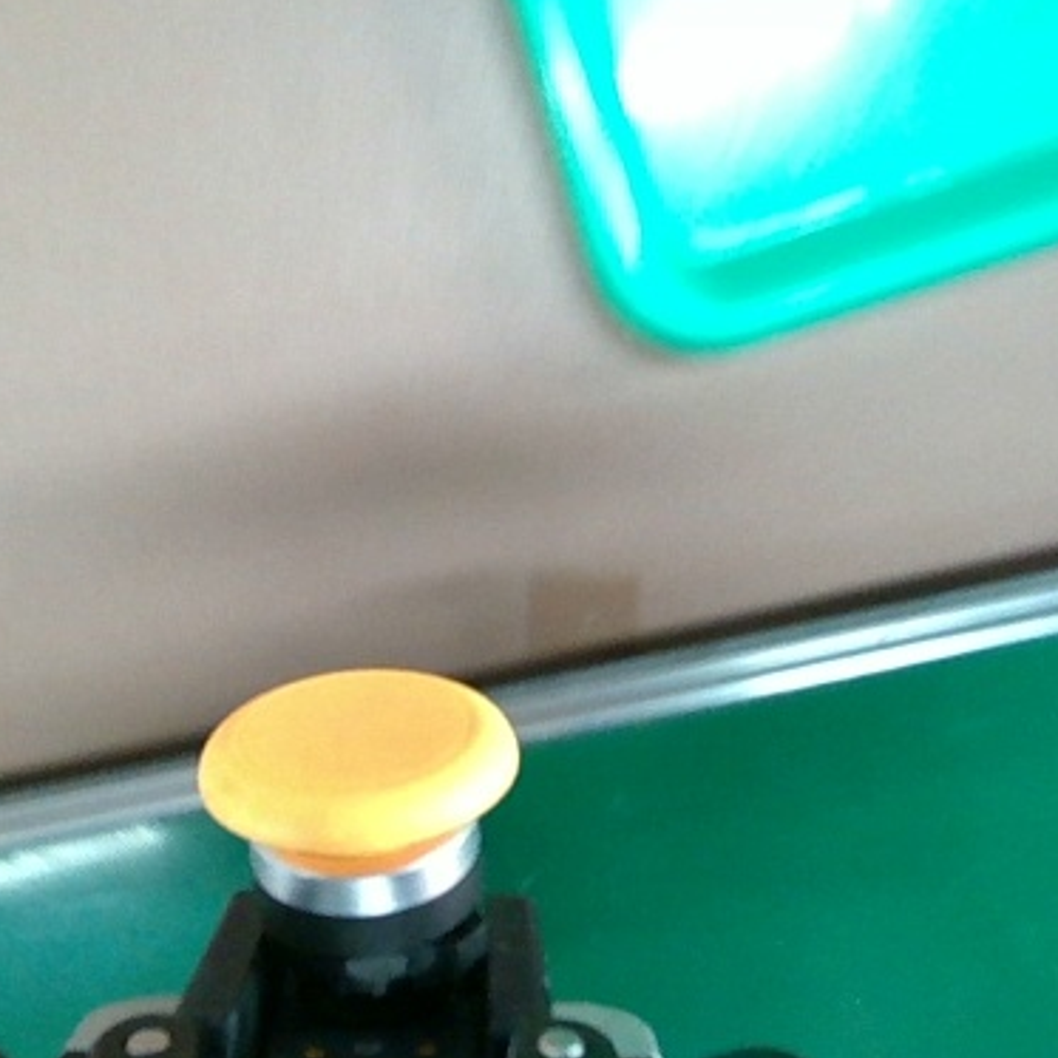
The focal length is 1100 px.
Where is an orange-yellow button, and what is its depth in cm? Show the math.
Position in the image: (350, 772)
Endpoints: (199, 771), (514, 771)
Apparent size = 514 - 199 = 315 px
Real size ≈ 4.0 cm
Depth = focal length · real size / apparent size = 1100 · 4.0 / 315 = 14.0 cm
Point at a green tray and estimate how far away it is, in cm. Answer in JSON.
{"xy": [835, 92], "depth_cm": 25.6}
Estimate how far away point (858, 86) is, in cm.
25.5
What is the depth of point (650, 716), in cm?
22.5
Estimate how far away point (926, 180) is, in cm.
25.9
